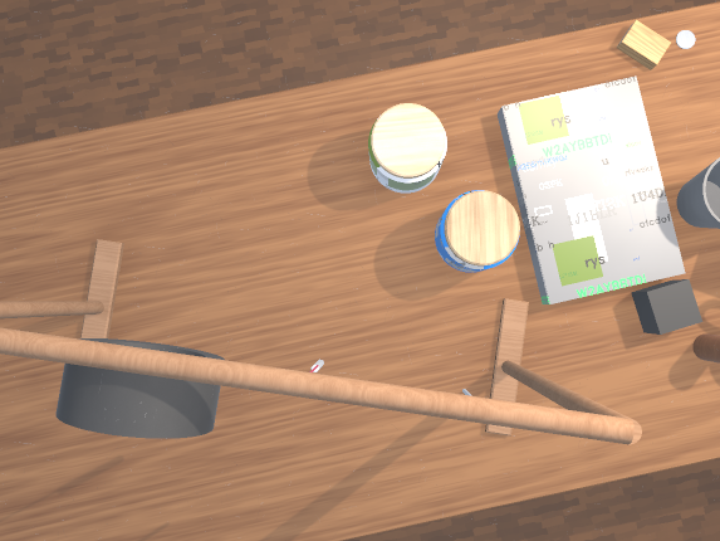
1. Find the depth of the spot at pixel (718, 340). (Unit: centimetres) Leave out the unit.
77
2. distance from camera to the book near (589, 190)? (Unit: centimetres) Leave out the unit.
80
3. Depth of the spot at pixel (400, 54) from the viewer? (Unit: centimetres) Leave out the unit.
154
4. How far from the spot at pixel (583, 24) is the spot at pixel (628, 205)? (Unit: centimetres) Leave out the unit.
89
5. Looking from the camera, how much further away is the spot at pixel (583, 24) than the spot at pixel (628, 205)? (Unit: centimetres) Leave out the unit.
73
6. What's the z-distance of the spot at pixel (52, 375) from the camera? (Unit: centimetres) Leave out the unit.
85
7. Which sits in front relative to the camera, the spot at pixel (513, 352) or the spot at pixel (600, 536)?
spot at pixel (513, 352)
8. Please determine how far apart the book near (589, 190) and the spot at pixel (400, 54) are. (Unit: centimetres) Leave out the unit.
85
